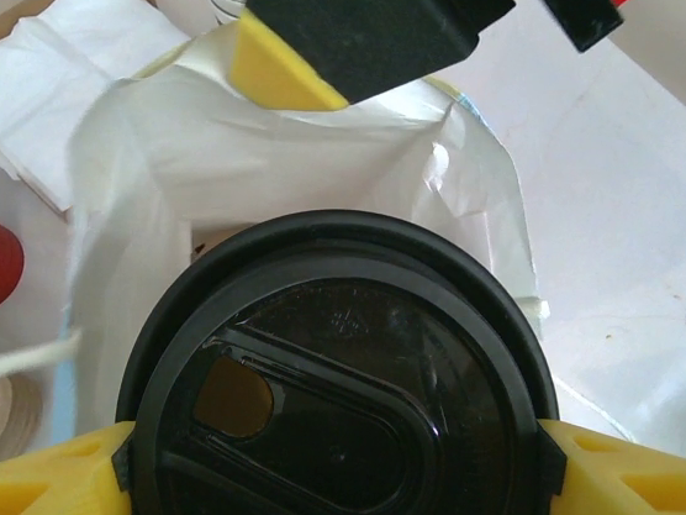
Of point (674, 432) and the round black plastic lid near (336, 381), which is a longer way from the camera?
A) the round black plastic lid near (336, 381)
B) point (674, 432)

B

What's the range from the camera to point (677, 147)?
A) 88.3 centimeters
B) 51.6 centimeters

B

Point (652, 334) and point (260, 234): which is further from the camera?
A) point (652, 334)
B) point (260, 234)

A

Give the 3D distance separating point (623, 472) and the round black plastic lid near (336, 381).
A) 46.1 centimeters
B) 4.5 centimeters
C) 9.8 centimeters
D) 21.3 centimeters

B

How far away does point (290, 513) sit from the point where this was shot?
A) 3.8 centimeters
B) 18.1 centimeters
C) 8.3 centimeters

C

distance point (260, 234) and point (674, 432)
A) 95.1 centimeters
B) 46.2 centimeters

B

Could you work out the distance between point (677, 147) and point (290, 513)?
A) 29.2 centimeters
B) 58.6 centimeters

B

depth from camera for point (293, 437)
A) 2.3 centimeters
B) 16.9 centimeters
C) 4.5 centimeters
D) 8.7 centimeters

D

